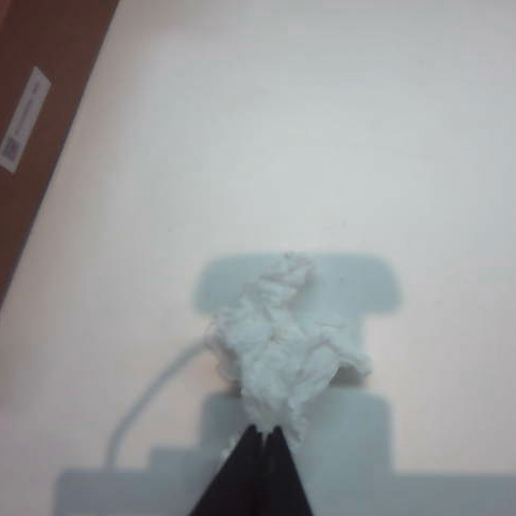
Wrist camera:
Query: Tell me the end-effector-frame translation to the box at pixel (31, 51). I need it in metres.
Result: 0.103 left / 0.050 up / 0.140 forward
